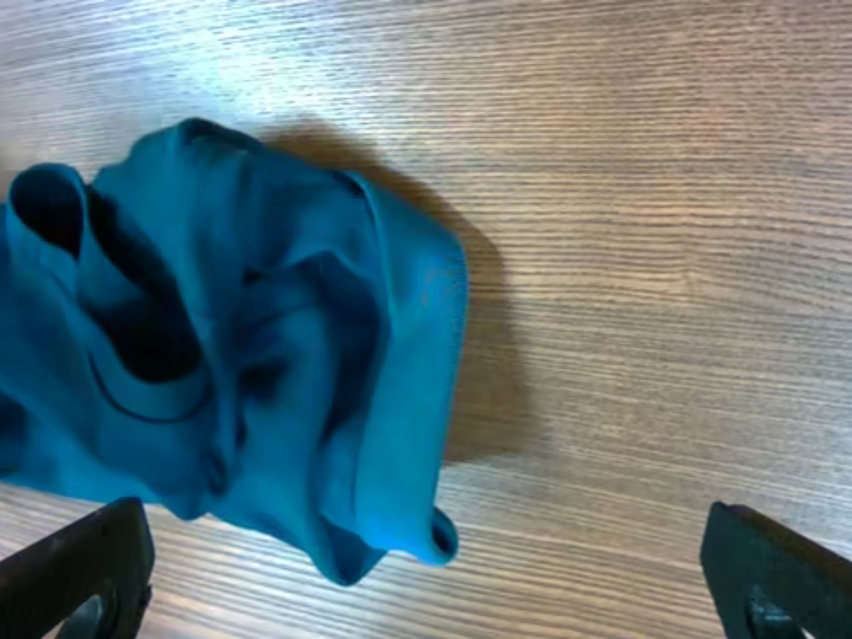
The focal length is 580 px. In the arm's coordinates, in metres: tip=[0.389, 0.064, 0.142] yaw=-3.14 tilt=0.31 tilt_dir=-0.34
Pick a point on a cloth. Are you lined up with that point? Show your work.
Cloth: pixel (171, 331)
Spot straight below the gripper: (550, 288)
Gap right in the picture ≈ -0.147 m
Gap up in the picture ≈ -0.018 m
Picture right, in the arm's axes = (cos(yaw), sin(yaw)) = (cos(-3.14), sin(-3.14)) = (-1.000, -0.002)
Picture up, in the arm's axes = (-sin(yaw), cos(yaw)) = (0.002, -1.000)
Move = gap right · picture right + gap up · picture up = -0.147 · (-1.000, -0.002) + (-0.018) · (0.002, -1.000) = (0.147, 0.018) m
New position = tip + move = (0.389, 0.064) + (0.147, 0.018) = (0.536, 0.082) m
Distance to move = √(0.147² + 0.018²) = 0.148 m
Lined up (within 0.02 m)? 0.148 ≥ 0.02, so no
